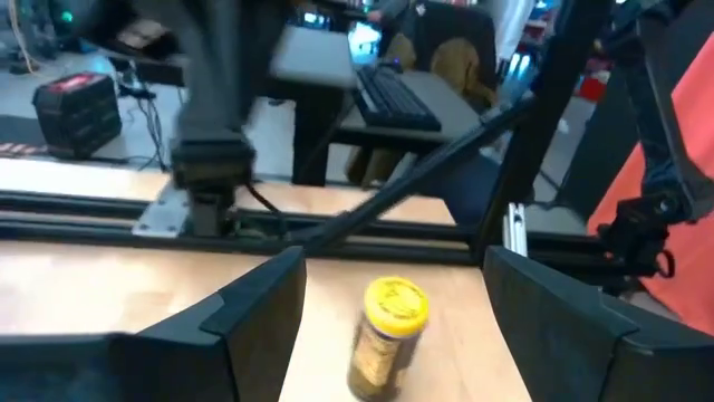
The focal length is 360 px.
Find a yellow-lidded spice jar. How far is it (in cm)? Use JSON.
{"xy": [395, 314], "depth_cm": 26.1}
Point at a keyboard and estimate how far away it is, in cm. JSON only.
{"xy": [391, 105], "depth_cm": 74.0}
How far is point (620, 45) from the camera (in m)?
0.490
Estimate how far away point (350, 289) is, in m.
0.421
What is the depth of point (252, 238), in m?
0.443
